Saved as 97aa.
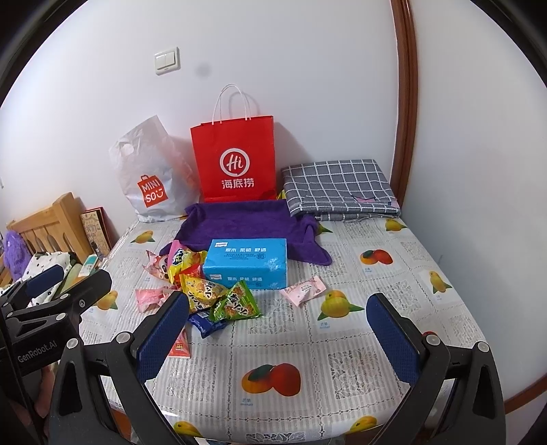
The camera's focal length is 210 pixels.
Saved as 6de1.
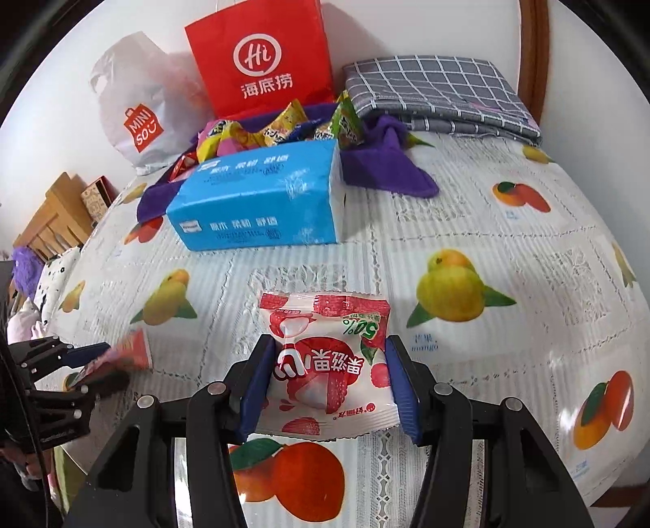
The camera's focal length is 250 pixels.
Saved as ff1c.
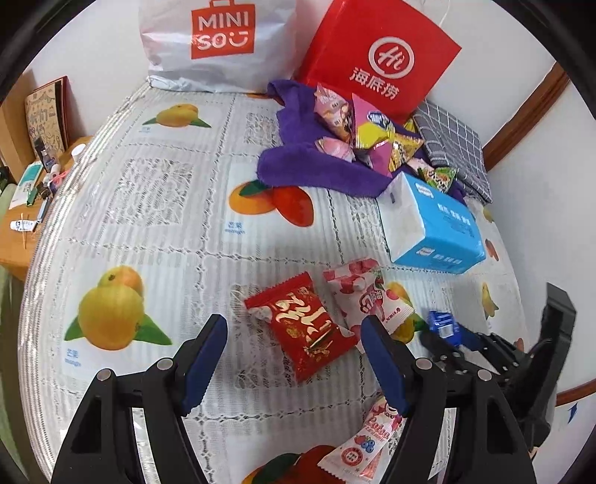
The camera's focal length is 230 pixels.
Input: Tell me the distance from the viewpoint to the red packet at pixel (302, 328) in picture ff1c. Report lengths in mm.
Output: 140
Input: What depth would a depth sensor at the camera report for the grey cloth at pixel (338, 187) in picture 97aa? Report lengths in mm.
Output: 625
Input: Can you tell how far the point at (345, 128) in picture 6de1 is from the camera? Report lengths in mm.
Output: 257
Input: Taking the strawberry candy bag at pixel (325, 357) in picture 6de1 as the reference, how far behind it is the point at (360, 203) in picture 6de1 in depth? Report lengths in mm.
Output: 134
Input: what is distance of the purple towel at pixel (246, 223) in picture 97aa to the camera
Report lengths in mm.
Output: 576
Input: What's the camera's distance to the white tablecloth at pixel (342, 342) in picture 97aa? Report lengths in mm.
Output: 287
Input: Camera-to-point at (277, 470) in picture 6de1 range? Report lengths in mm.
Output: 110
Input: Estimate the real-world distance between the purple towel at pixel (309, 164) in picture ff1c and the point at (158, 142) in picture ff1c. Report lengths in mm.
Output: 168
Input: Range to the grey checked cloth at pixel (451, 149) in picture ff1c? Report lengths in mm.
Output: 391
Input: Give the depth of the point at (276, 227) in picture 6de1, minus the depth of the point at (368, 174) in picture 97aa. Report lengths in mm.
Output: -450
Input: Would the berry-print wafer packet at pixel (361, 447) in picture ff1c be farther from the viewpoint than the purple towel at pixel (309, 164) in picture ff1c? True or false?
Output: false
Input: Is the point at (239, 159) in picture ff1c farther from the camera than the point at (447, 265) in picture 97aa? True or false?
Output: false
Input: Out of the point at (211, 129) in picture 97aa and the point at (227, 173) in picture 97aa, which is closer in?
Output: point at (211, 129) in picture 97aa
